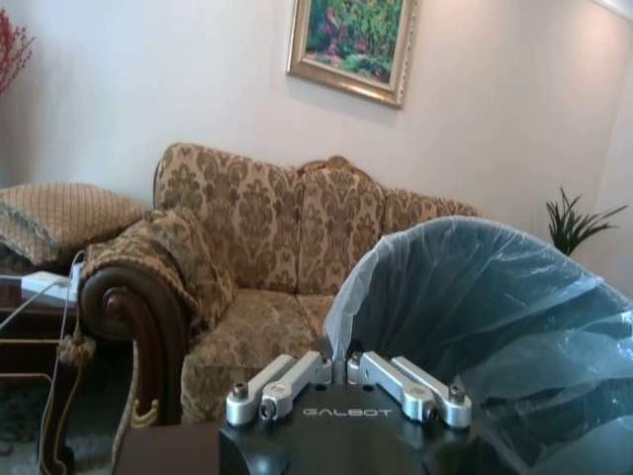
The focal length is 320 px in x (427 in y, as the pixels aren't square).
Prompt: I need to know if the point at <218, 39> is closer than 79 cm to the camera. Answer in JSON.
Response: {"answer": false}

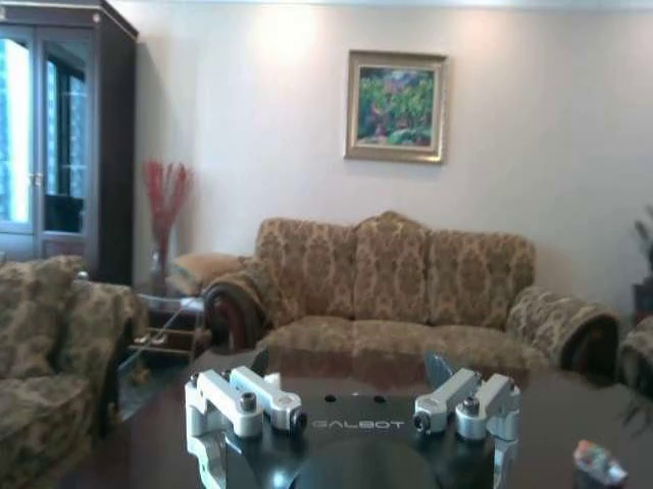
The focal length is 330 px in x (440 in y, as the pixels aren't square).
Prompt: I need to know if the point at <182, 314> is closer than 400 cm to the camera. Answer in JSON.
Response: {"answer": true}

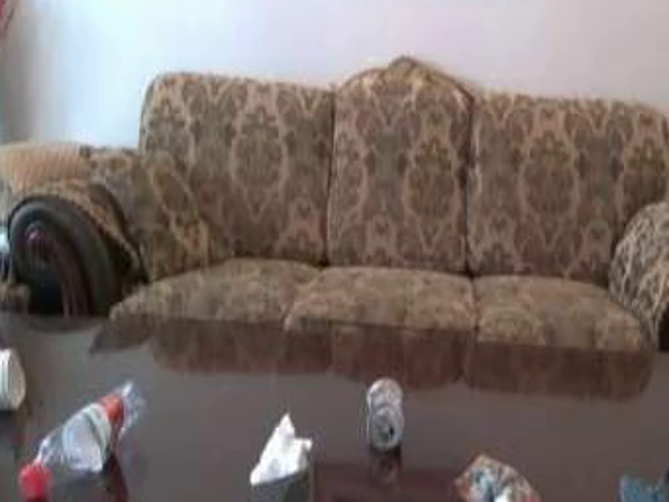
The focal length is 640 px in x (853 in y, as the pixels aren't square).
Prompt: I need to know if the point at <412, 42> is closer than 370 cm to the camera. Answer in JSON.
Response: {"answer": true}

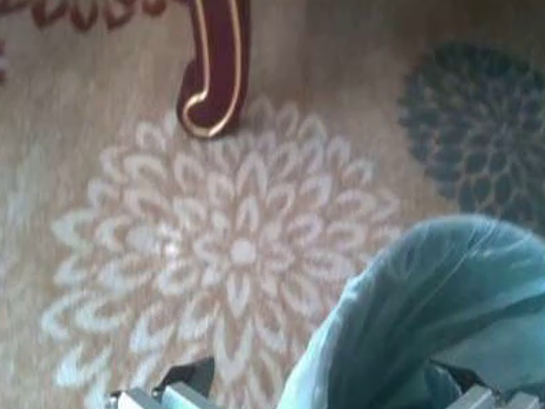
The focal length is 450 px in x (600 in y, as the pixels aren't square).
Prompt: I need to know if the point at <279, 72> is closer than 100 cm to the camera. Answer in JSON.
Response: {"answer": true}

